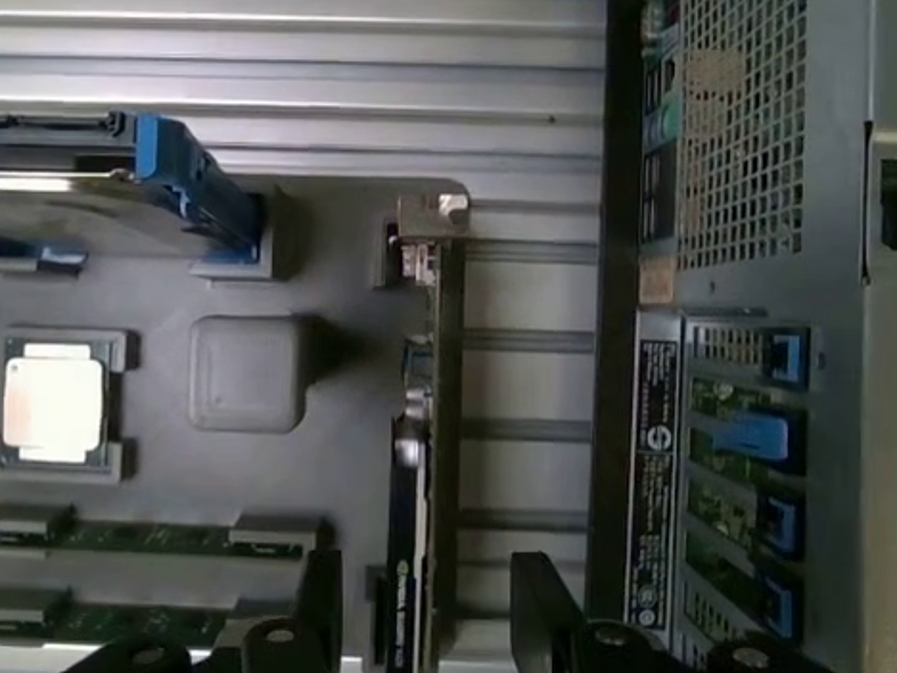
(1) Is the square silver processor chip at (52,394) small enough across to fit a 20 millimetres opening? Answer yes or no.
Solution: no
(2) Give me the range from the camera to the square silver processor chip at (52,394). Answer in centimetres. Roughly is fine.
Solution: approx. 32 centimetres
